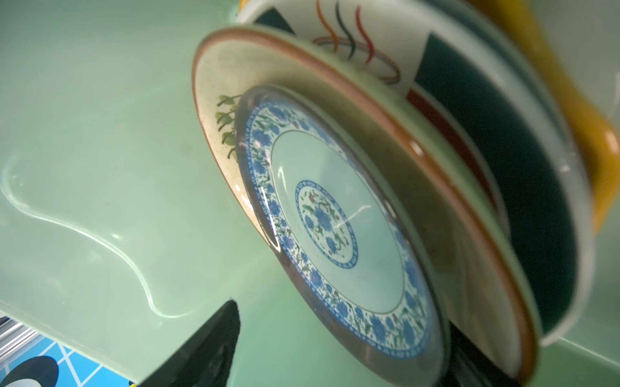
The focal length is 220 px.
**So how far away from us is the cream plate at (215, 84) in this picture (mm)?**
It's 101 mm away.

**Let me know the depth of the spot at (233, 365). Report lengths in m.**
Estimated at 0.163 m.

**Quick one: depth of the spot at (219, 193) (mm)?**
184 mm, roughly.

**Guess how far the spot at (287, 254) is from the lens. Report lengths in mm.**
Somewhere near 152 mm.

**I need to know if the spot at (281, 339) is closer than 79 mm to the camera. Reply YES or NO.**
NO

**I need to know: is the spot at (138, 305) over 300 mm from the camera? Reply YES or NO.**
NO

